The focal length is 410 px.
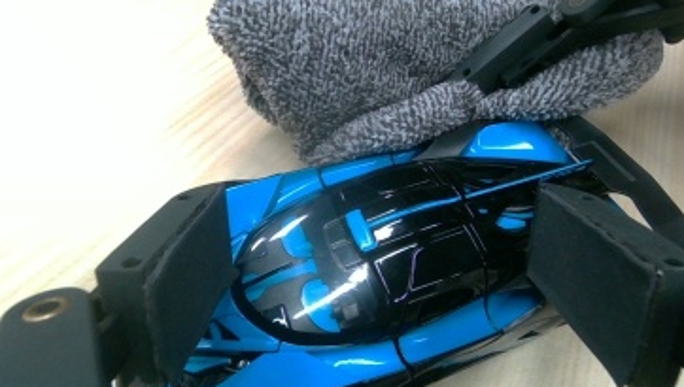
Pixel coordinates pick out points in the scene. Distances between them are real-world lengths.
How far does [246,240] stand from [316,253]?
0.063ft

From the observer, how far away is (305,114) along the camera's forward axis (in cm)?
12.3

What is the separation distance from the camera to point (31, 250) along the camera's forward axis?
0.126 m

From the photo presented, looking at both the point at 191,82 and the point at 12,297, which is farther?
the point at 191,82

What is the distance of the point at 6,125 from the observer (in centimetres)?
15.6

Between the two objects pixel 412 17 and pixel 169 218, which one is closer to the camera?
pixel 169 218

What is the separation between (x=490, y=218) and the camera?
103 millimetres

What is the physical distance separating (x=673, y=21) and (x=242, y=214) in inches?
4.96

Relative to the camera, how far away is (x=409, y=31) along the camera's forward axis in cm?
12.3

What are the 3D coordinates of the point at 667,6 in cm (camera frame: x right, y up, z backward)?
(8.5, 4.9, -10.5)

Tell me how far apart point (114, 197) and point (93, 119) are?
4.3cm

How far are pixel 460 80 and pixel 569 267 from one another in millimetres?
74

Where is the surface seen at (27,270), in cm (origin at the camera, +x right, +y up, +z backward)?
(-9.4, -2.3, -12.2)

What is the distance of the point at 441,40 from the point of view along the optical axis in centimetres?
12.7

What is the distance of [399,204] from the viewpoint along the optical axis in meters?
0.102

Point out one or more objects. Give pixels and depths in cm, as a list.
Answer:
- cloth [365, 61]: 11.9 cm

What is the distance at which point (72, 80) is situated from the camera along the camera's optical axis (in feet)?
0.574
